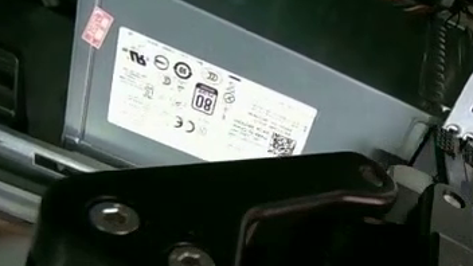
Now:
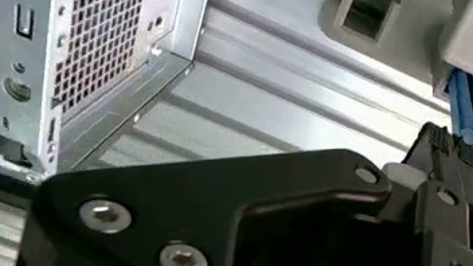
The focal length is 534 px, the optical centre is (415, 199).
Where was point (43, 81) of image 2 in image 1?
hidden
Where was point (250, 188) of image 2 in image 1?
on the gripper
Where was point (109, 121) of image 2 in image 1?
hidden
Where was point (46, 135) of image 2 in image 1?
hidden
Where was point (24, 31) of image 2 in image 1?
hidden
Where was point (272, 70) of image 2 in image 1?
out of view
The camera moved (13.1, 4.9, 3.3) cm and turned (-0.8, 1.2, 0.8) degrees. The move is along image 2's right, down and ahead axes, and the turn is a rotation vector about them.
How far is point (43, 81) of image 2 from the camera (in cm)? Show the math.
Match in image 1: hidden, so can't triangulate
Depth by eye ≈ 18.3 cm
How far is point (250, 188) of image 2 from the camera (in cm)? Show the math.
Match in image 1: it moves with the camera, so can't triangulate
Depth by eye ≈ 9.1 cm
